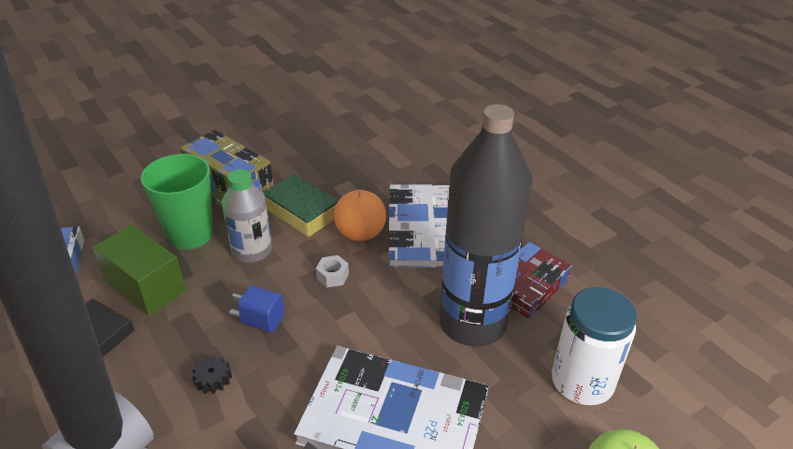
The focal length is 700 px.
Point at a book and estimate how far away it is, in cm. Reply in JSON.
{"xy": [390, 406], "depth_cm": 77.5}
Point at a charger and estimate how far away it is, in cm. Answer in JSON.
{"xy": [259, 309], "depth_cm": 85.3}
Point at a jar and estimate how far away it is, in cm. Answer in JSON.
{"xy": [594, 345], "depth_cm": 73.1}
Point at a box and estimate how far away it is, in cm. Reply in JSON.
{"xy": [537, 279], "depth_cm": 91.5}
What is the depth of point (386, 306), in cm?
91.5
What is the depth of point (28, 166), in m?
0.403
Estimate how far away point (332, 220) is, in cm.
104.0
